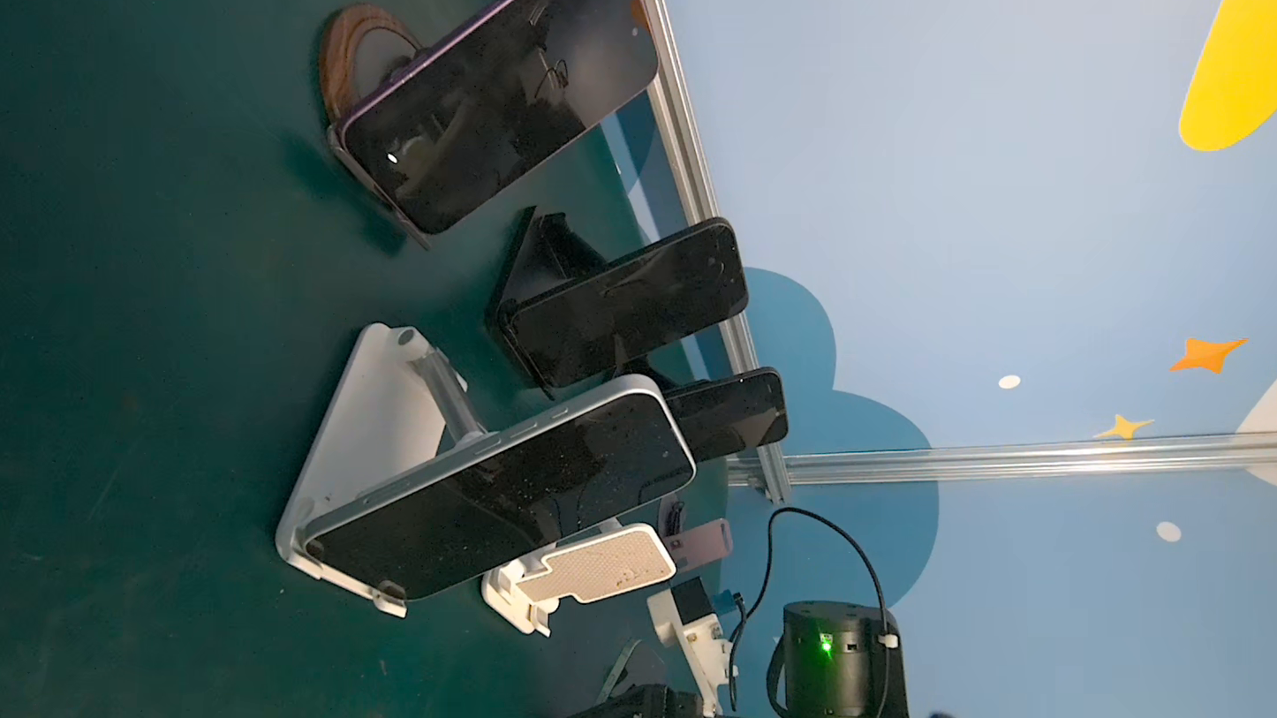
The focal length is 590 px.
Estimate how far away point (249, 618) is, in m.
0.216
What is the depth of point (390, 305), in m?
0.290
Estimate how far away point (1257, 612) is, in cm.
68.4
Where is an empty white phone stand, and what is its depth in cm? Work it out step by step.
Position in the image: (581, 566)
Edges: (497, 611), (659, 539)
Size in pixels = sqrt((659 - 497)^2 + (611 - 539)^2) = 177 px
Actual size ≈ 10.8 cm
Depth = focal length * actual size / size in pixels = 590 * 10.8 / 177 = 36.0 cm
